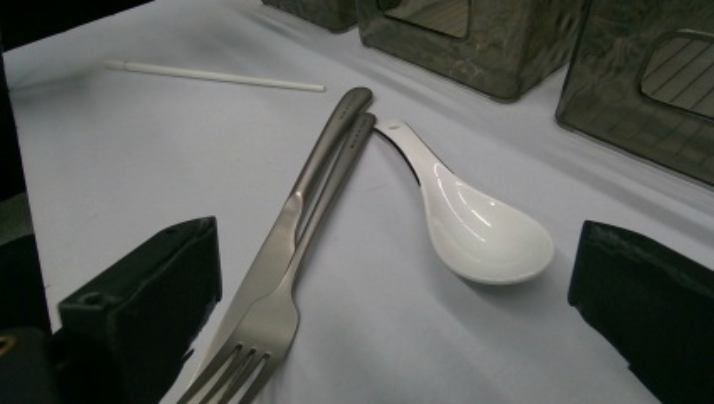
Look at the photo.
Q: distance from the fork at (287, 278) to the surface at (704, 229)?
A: distance from the fork at (287, 278) to the surface at (704, 229) is roughly 17.4 cm
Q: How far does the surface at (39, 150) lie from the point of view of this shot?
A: The camera is separated from the surface at (39, 150) by 27.8 cm.
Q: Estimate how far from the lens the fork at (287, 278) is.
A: The range from the camera to the fork at (287, 278) is 16.3 cm.
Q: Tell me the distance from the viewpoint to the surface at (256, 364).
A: From where the picture was taken, the surface at (256, 364) is about 13.8 cm away.
